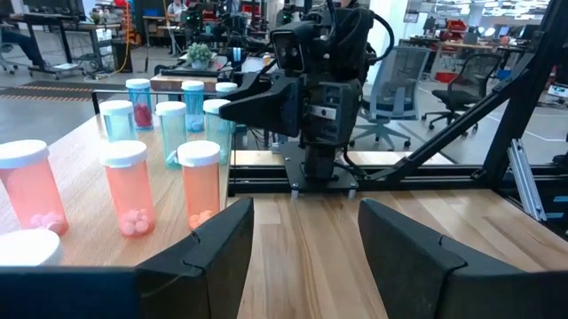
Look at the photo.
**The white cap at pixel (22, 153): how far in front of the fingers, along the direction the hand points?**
around 0.058 m

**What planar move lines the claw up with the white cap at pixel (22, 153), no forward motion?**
left by 0.161 m; up by 0.004 m

